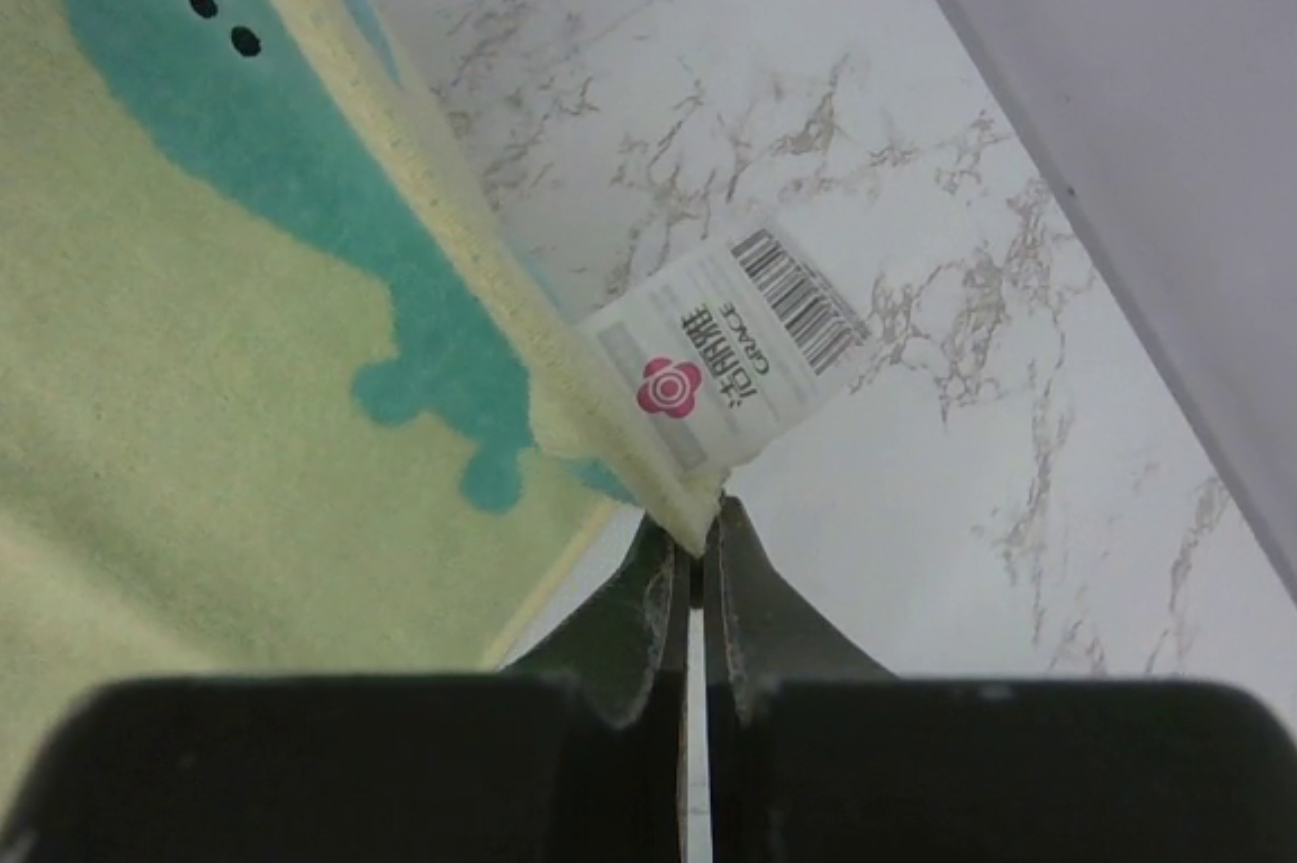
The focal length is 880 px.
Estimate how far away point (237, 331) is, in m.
0.251
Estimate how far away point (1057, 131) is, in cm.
37.9
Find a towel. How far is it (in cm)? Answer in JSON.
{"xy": [306, 437], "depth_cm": 25.7}
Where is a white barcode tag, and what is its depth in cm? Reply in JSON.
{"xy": [731, 344], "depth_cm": 13.1}
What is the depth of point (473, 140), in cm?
28.2
